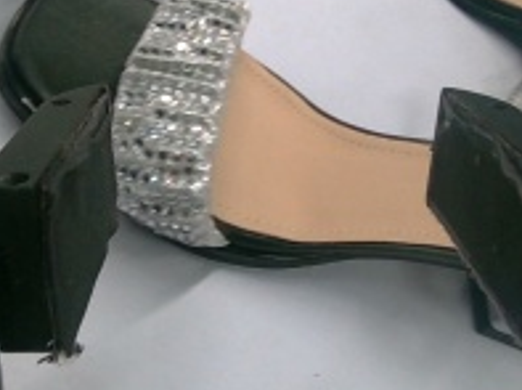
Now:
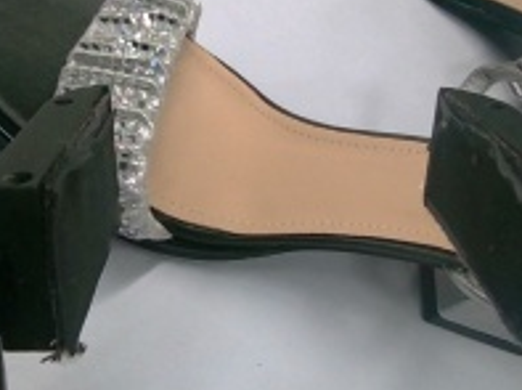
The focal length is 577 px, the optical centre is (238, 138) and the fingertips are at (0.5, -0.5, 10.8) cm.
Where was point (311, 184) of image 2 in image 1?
[367, 191]
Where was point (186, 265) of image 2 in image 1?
[241, 273]
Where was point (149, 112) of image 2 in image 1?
[212, 117]
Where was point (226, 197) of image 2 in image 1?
[284, 204]
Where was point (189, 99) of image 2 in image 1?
[241, 105]
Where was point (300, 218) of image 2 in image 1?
[358, 226]
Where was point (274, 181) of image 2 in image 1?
[329, 188]
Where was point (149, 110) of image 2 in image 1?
[212, 115]
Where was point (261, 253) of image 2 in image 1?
[316, 261]
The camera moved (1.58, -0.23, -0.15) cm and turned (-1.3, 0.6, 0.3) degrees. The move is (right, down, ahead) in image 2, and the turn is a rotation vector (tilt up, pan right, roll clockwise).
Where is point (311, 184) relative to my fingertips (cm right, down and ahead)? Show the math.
Match in image 1: (367, 191)
Lens distortion: small
Corrected for the turn = (367, 191) rotated by (1.3, -0.6, -0.3) degrees = (361, 177)
Parallax in x = 361 - 311 = 50 px
Pixels from centre = 361 - 238 = 123 px
Depth = (focal length · move right - pixels from centre · move ahead) / parallax = (577 · 1.58 - 123 · (-0.15)) / 50 = (911.66 - (-18.45)) / 50 = 930.11 / 50 = 18.6 cm
Right of the camera = (x - centre x) · depth / focal length = (311 - 238) · 18.6 / 577 = 2.4 cm
Down from the camera = (y - centre y) · depth / focal length = (184 - 138) · 18.6 / 577 = 1.5 cm
From the fingertips = (right, down, depth) - fingertips = (2.4, 1.5, 18.6) - (0.5, -0.5, 10.8) = (1.9, 2.0, 7.8) cm
If I closed now, would that point be between the fingertips? no
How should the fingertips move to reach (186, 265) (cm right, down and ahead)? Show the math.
Match in image 1: (241, 273)
Lens distortion: small
Corrected for the turn = (241, 273) rotated by (1.3, -0.6, -0.3) degrees = (236, 259)
Parallax in x = 236 - 186 = 50 px
Pixels from centre = 236 - 238 = -2 px
Depth = (focal length · move right - pixels from centre · move ahead) / parallax = (577 · 1.58 - (-2) · (-0.15)) / 50 = (911.66 - 0.3) / 50 = 911.36 / 50 = 18.2 cm
Right of the camera = (x - centre x) · depth / focal length = (186 - 238) · 18.2 / 577 = -1.6 cm
Down from the camera = (y - centre y) · depth / focal length = (265 - 138) · 18.2 / 577 = 4.0 cm
From the fingertips = (right, down, depth) - fingertips = (-1.6, 4.0, 18.2) - (0.5, -0.5, 10.8) = (-2.1, 4.5, 7.4) cm
If I closed now, would that point be between the fingertips? no
